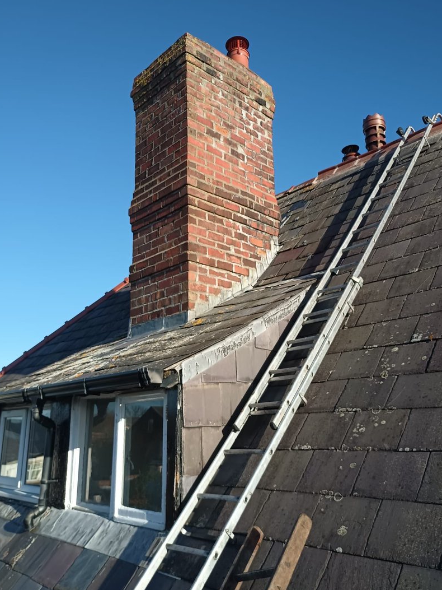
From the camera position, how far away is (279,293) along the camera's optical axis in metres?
5.11

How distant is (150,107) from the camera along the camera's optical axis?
6.96 meters

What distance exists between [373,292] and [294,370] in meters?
1.03

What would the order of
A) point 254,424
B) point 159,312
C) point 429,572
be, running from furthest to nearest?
point 159,312
point 254,424
point 429,572

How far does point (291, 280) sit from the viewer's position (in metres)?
5.61

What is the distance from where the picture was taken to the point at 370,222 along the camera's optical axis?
552 centimetres

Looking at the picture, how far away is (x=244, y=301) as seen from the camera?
5440mm

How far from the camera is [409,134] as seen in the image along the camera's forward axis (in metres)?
7.10

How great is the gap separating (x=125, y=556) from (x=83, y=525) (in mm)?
934

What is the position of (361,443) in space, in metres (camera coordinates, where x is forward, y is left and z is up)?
(2.88, -0.80, -0.85)

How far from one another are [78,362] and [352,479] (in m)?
3.85

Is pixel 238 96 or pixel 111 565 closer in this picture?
pixel 111 565

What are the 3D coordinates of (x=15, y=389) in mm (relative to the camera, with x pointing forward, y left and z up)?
(5394, 2175, -996)

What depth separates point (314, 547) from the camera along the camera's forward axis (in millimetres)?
2475

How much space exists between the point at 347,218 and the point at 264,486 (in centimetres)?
387

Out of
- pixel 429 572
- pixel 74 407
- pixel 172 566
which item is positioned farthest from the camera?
pixel 74 407

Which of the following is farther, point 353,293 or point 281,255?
point 281,255

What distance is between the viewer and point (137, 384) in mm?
3633

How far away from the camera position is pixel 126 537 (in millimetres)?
3709

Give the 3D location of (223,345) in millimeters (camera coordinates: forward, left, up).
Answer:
(3988, -20, -397)

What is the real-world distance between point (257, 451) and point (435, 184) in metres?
3.61

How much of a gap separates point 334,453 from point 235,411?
1.18m

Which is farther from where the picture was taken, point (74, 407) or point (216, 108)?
point (216, 108)
